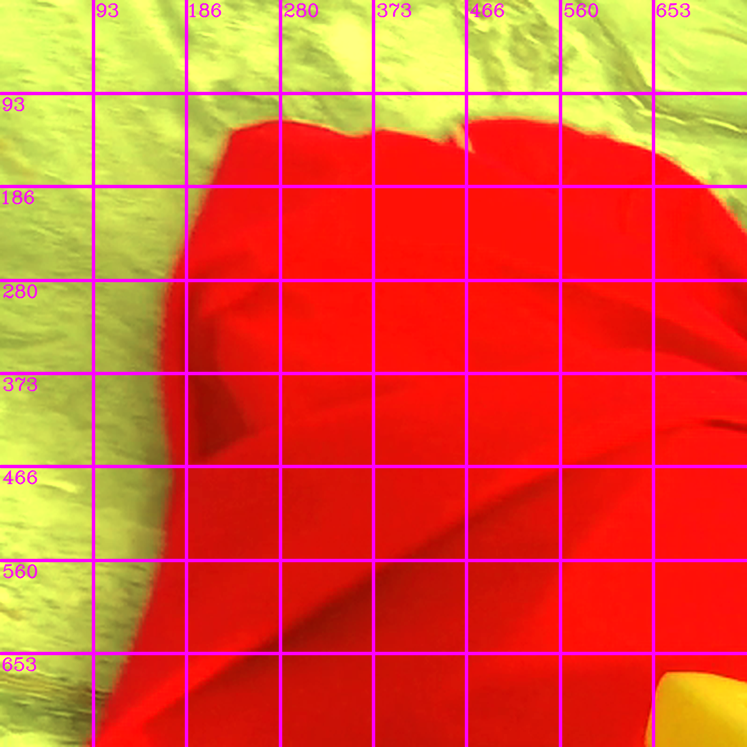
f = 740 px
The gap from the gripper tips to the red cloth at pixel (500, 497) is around 5.2 cm.
